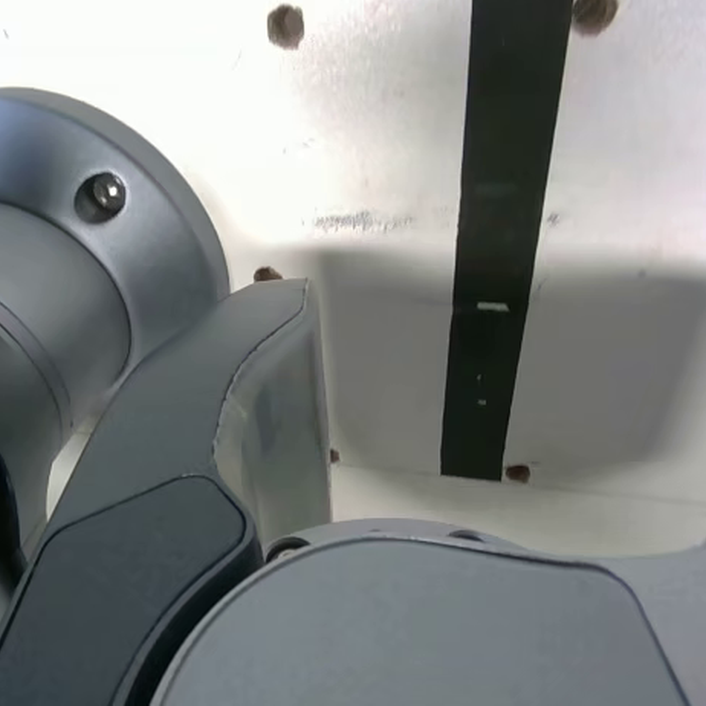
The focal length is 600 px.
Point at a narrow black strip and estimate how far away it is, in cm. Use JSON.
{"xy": [498, 233], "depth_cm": 14.9}
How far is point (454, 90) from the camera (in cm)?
13.2
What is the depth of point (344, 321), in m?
0.17
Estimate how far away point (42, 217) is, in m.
0.15
